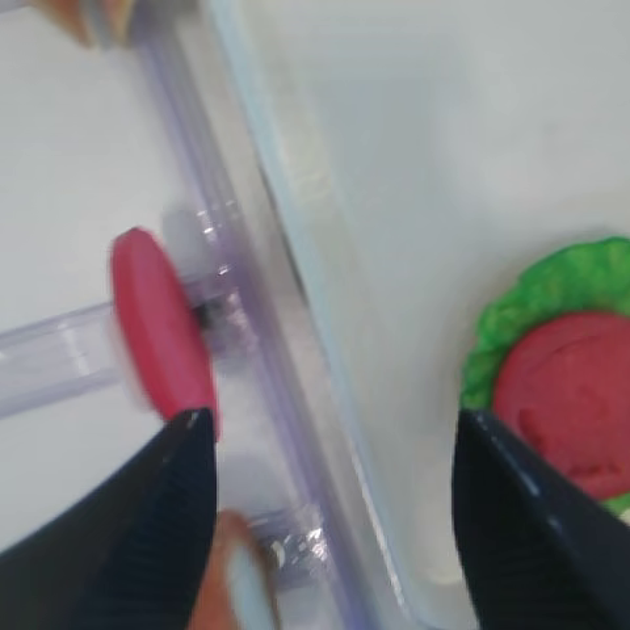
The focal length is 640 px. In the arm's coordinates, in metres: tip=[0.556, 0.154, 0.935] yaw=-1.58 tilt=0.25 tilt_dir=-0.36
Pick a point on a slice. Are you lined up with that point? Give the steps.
Slice: pixel (591, 387)
Spot straight below the gripper: (299, 303)
Gap right in the image ≈ 0.114 m
Gap up in the image ≈ -0.031 m
Image right, in the arm's axes = (cos(yaw), sin(yaw)) = (cos(-1.58), sin(-1.58)) = (-0.009, -1.000)
Image up, in the arm's axes = (-sin(yaw), cos(yaw)) = (1.000, -0.009)
Move = gap right × image right + gap up × image up = 0.114 × (-0.009, -1.000) + (-0.031) × (1.000, -0.009) = (-0.032, -0.114) m
New position = tip + move = (0.556, 0.154) + (-0.032, -0.114) = (0.524, 0.040) m
Length of the move = √((-0.032)² + (-0.114)²) = 0.118 m
Lined up (within 0.02 m)? 0.118 ≥ 0.02, so no
